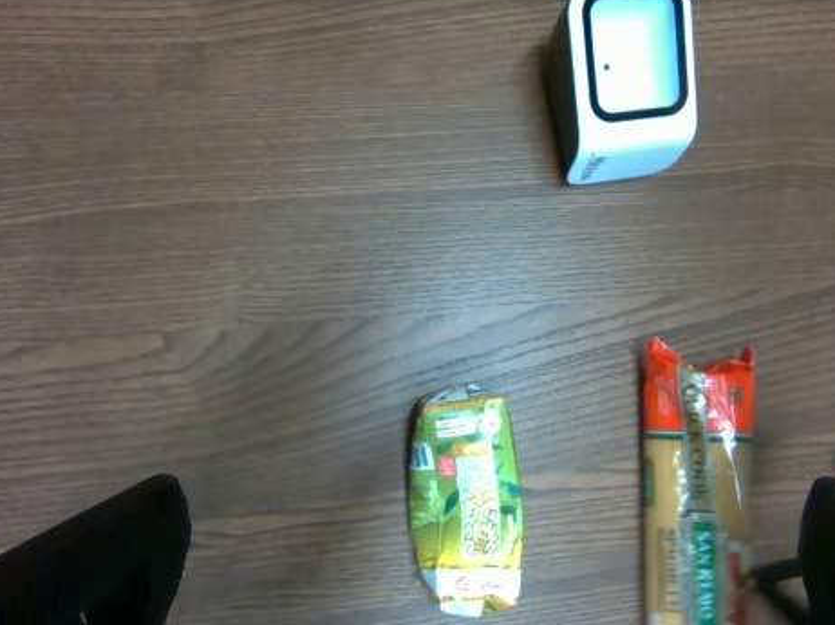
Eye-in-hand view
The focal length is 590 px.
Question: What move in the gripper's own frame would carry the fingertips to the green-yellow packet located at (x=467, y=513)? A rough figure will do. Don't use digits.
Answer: One centimetre left, twenty-one centimetres down, twenty centimetres forward.

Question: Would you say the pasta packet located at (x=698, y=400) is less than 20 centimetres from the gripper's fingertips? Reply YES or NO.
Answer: NO.

